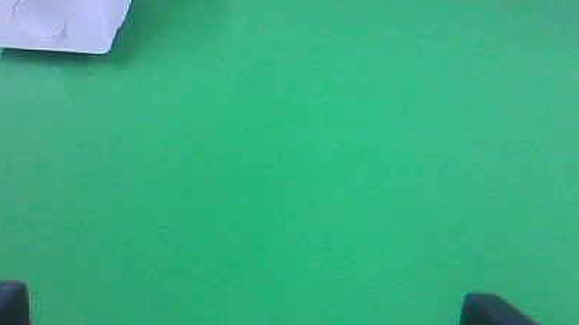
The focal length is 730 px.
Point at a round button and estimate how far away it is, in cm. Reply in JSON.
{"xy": [38, 15], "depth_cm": 49.4}
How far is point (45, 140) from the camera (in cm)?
48.0
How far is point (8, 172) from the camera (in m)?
0.460
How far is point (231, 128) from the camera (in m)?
0.490
